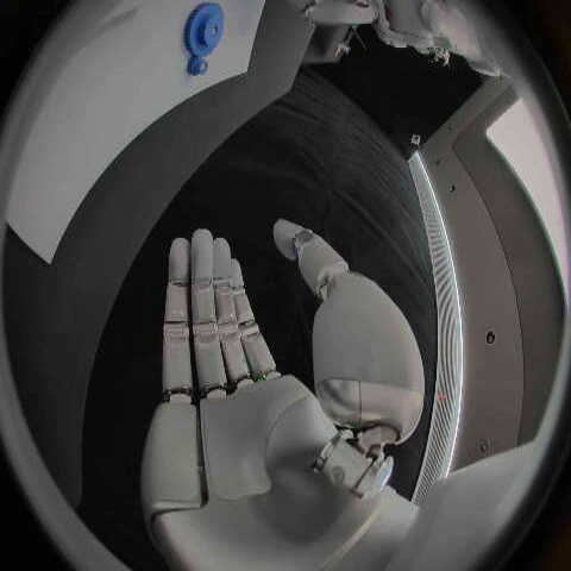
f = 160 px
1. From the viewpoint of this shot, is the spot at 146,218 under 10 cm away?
No
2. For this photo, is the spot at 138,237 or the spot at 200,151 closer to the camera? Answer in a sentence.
Of the spot at 138,237 and the spot at 200,151, the one in front from the camera's view is the spot at 138,237.
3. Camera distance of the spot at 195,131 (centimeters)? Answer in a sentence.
The image puts the spot at 195,131 at a depth of 20.4 cm.
